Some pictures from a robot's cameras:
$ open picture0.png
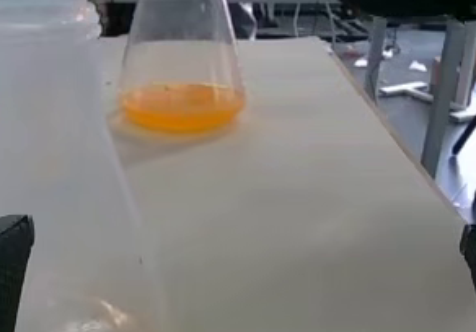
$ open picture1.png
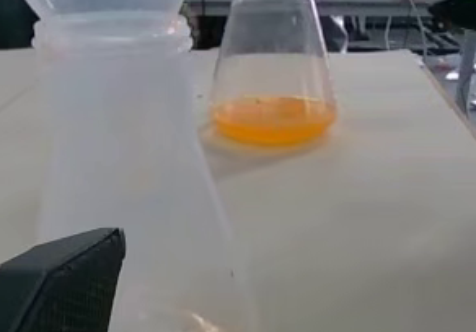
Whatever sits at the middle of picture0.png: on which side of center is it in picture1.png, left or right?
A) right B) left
A
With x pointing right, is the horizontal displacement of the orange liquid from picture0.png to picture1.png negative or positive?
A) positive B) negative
A
